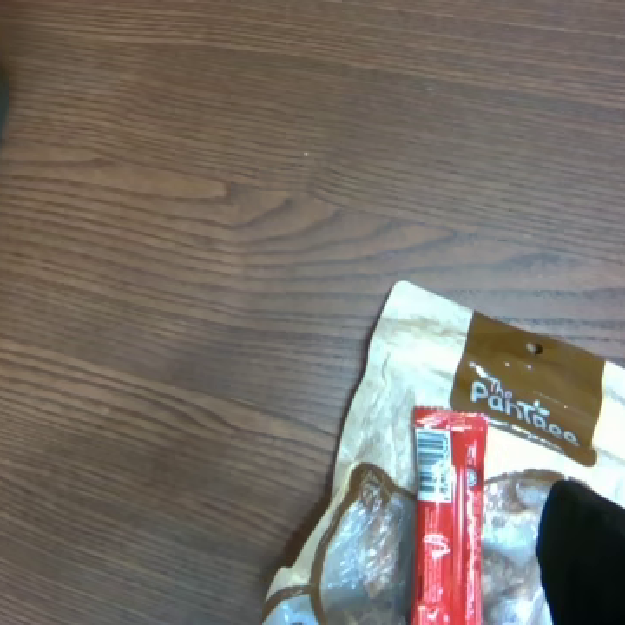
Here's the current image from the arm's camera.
Would the test x < width / 2 evaluate to true for the long red stick packet at [448, 431]?
Answer: No
When listing objects in order starting from the image's right edge, does the long red stick packet at [448, 431] come after or before the gripper?
Answer: Before
